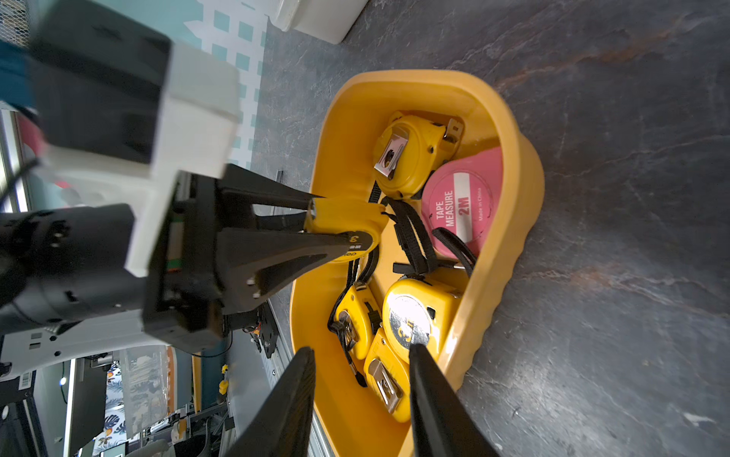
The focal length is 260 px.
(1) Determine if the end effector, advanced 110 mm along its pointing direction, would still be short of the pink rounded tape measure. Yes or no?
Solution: no
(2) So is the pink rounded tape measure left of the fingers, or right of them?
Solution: right
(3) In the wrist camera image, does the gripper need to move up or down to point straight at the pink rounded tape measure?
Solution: up
